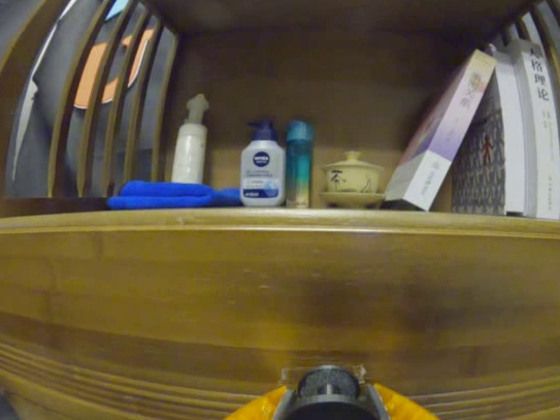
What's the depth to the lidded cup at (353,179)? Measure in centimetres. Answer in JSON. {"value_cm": 40.2}
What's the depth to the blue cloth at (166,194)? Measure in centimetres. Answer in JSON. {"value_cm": 37.3}
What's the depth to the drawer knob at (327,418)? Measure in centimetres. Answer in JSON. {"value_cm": 9.2}
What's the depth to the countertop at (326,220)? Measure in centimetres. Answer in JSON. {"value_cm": 14.4}
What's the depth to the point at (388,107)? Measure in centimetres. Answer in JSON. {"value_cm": 47.3}
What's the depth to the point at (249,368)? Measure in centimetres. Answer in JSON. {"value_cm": 13.8}
